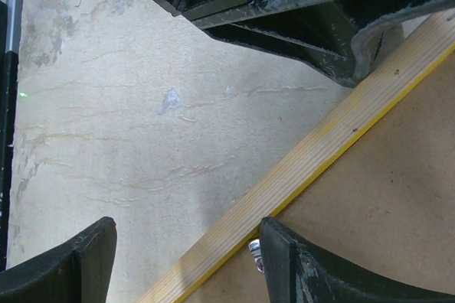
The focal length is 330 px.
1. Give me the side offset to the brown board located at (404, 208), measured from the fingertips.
right: 8.3 centimeters
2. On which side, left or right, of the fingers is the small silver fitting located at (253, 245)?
right
